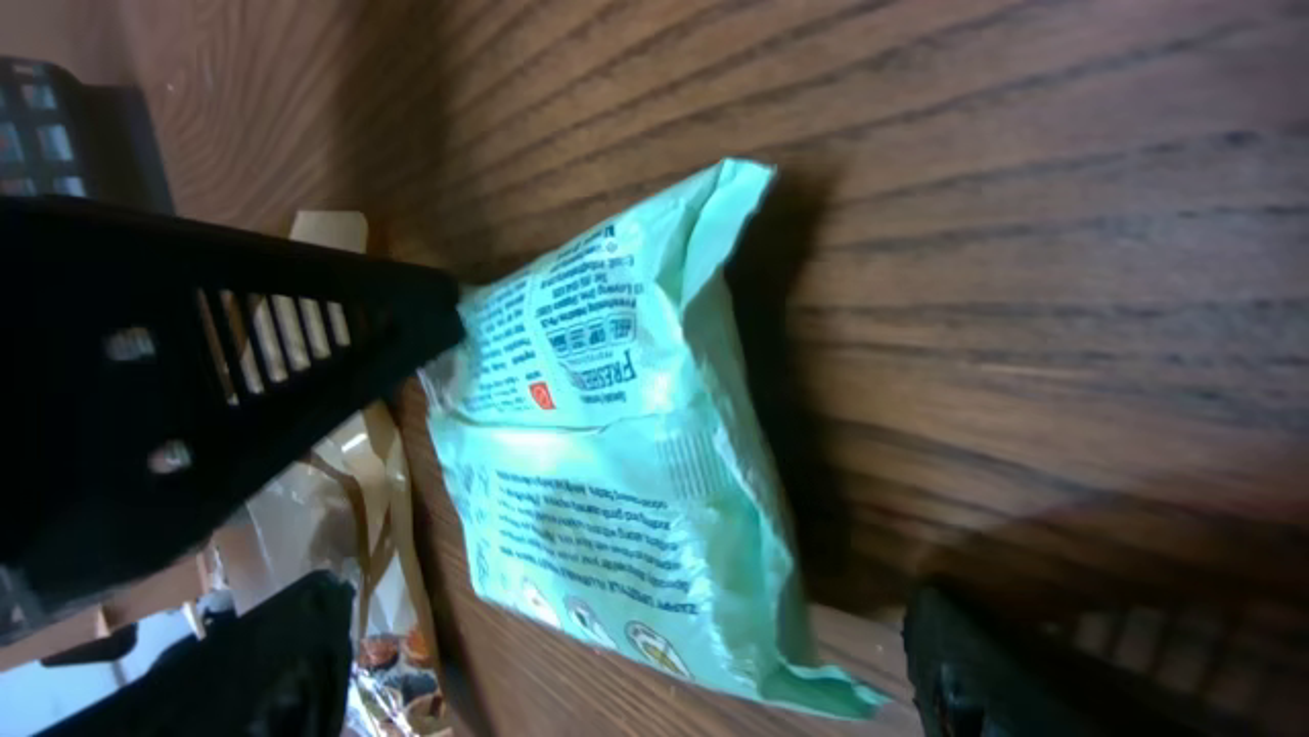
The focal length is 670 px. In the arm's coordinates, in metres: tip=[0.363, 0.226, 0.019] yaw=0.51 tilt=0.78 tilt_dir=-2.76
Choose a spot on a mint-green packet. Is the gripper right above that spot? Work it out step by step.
Mint-green packet: pixel (606, 461)
Going straight down, the gripper lands at: (666, 596)
Offset right in the picture: about -0.013 m
Offset up in the picture: about 0.018 m
Picture right, in the arm's axes = (cos(yaw), sin(yaw)) = (cos(0.51), sin(0.51)) = (0.873, 0.488)
Picture up, in the arm's axes = (-sin(yaw), cos(yaw)) = (-0.488, 0.873)
Move = offset right * picture right + offset up * picture up = -0.013 * (0.873, 0.488) + 0.018 * (-0.488, 0.873) = (-0.020, 0.009) m
New position = tip + move = (0.363, 0.226) + (-0.020, 0.009) = (0.343, 0.235) m
Length of the move = sqrt((-0.020)^2 + 0.009^2) = 0.022 m
Lined up (within 0.02 m)? 0.022 >= 0.02, so no
